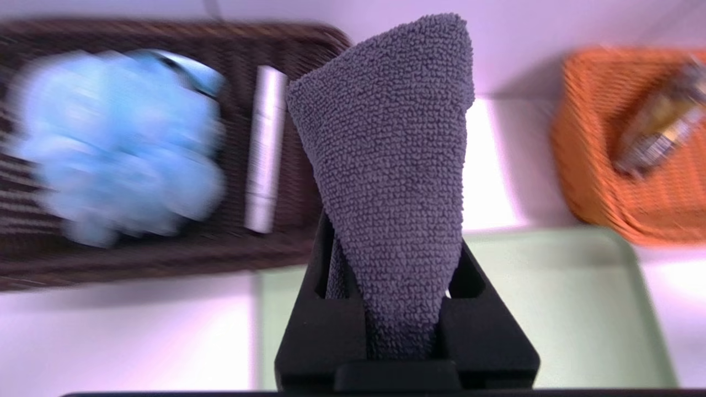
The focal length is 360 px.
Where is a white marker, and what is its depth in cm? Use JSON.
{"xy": [268, 106], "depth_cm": 31.6}
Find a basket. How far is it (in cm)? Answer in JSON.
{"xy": [45, 261], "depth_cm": 22.8}
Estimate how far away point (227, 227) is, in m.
0.335
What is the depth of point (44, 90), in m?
0.233
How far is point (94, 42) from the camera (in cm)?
28.1
